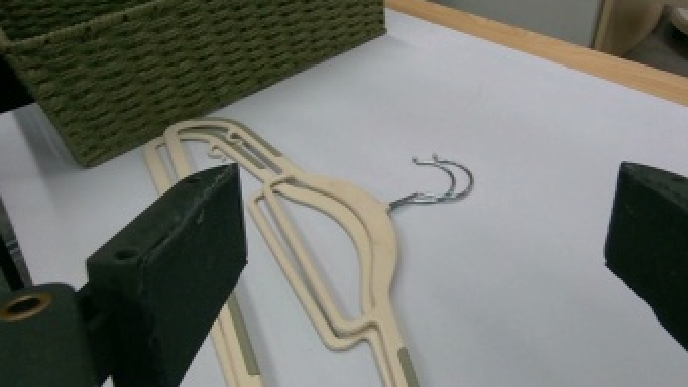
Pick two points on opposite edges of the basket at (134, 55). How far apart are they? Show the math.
True size ≈ 36.4 cm
Edges: (29, 87), (381, 7)
Size in the image = √((381 − 29)² + (87 − 7)²) = 361 px
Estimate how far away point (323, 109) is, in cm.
44.0
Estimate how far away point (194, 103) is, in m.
0.43
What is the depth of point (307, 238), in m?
0.31
